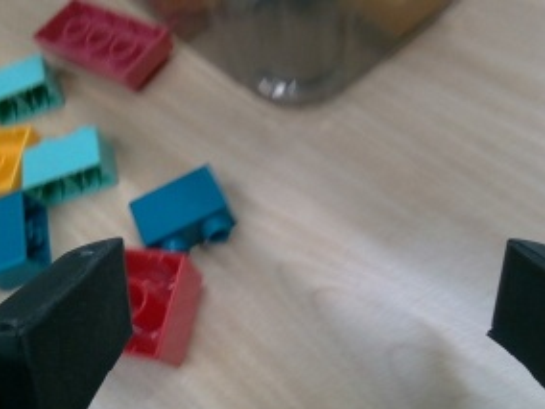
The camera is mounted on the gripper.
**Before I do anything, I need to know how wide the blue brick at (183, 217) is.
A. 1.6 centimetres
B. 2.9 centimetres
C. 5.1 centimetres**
B. 2.9 centimetres

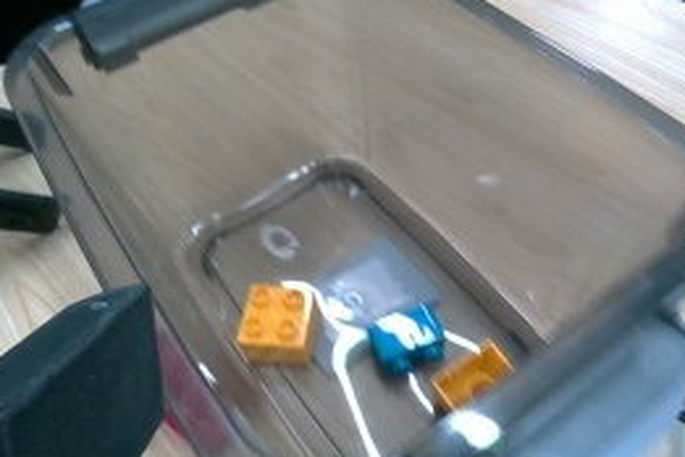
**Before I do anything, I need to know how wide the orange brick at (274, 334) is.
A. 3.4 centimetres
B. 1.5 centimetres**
A. 3.4 centimetres

